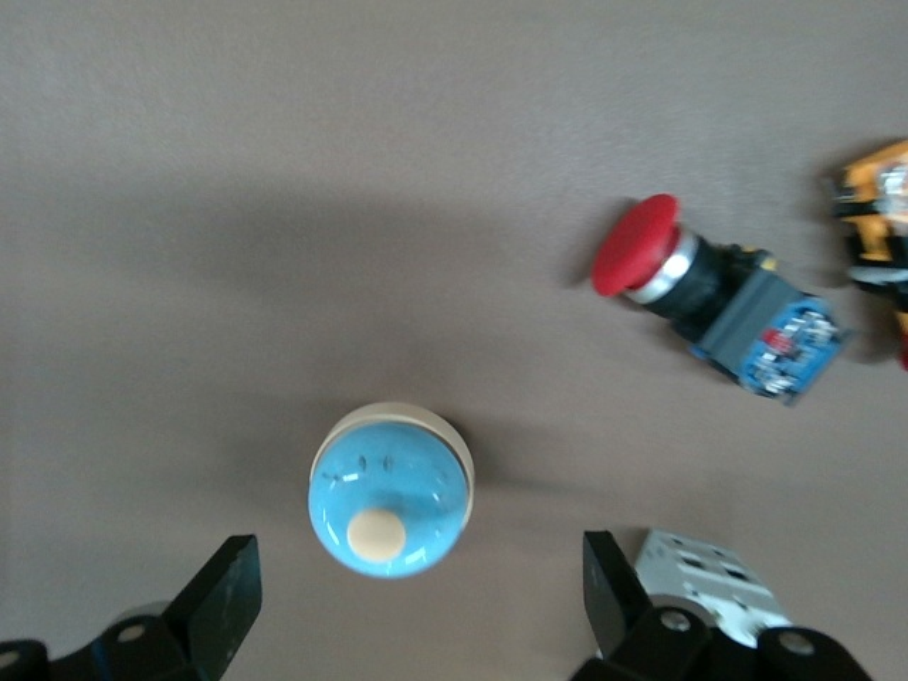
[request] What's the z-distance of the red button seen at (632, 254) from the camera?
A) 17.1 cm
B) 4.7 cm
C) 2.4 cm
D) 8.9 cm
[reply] A
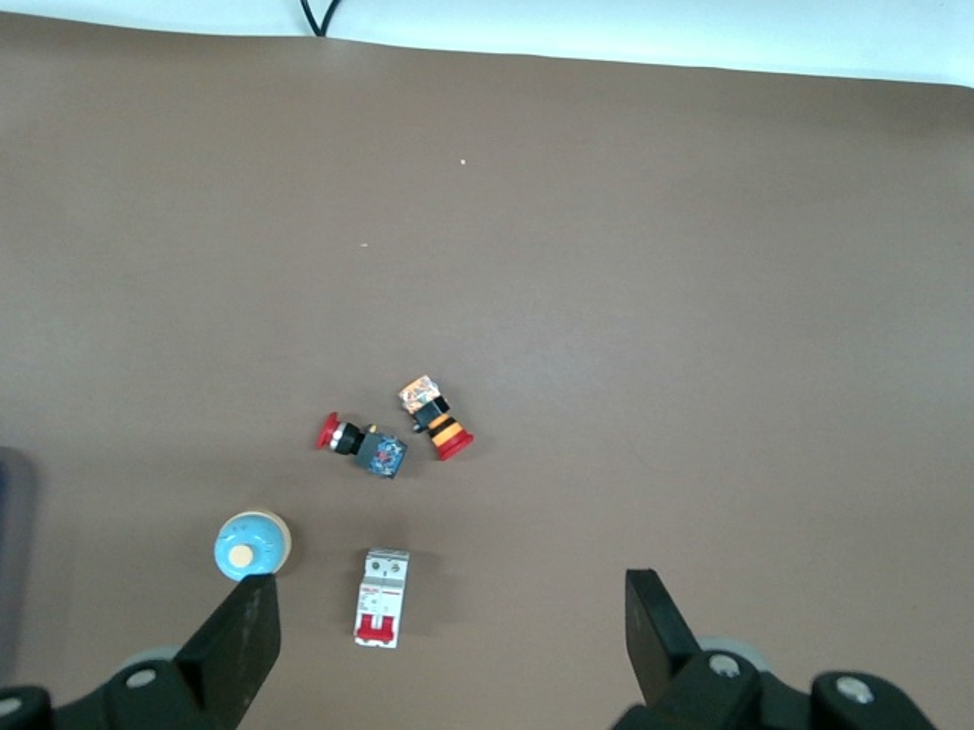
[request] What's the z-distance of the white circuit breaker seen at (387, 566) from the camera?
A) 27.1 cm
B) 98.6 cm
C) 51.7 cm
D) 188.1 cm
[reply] C
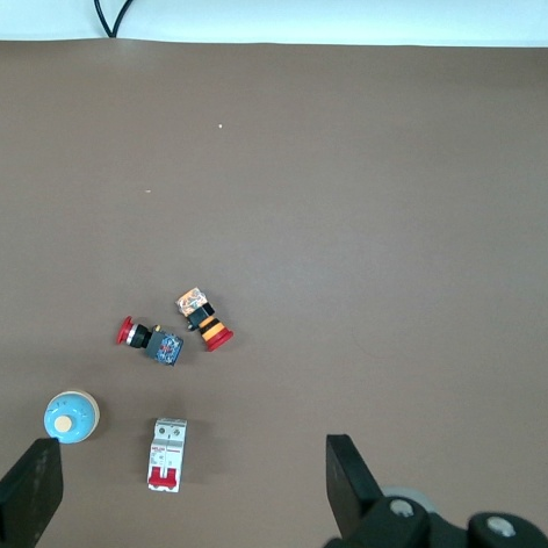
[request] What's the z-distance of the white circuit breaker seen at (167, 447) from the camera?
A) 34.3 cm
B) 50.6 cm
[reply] B
